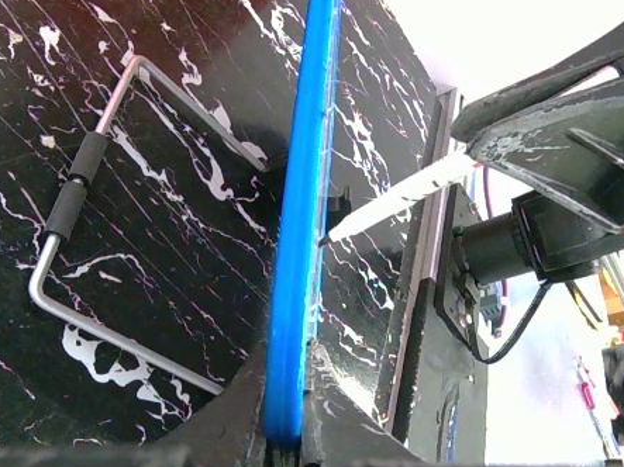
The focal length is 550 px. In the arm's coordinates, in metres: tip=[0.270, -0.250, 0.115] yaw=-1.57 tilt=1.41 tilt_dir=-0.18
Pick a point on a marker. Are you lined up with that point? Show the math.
Marker: pixel (395, 203)
Spot straight below the gripper: (78, 420)
Offset right in the image ≈ 0.059 m
Offset up in the image ≈ 0.082 m
Image right, in the arm's axes = (cos(yaw), sin(yaw)) = (cos(-1.57), sin(-1.57)) = (0.001, -1.000)
Image up, in the arm's axes = (-sin(yaw), cos(yaw)) = (1.000, 0.001)
Move = offset right × image right + offset up × image up = 0.059 × (0.001, -1.000) + 0.082 × (1.000, 0.001) = (0.082, -0.059) m
New position = tip + move = (0.270, -0.250) + (0.082, -0.059) = (0.352, -0.309) m
Distance to move = √(0.082² + (-0.059)²) = 0.101 m
Lined up (within 0.02 m)? 0.101 ≥ 0.02, so no
